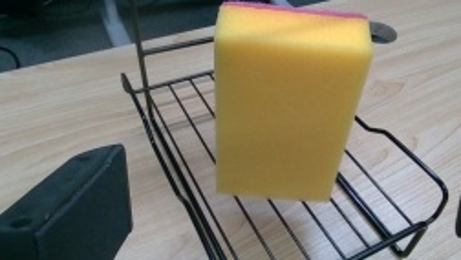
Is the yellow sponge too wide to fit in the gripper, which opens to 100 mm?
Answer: nope
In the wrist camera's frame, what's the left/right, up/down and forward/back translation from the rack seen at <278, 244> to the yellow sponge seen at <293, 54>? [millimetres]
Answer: right 1 mm, up 105 mm, back 92 mm
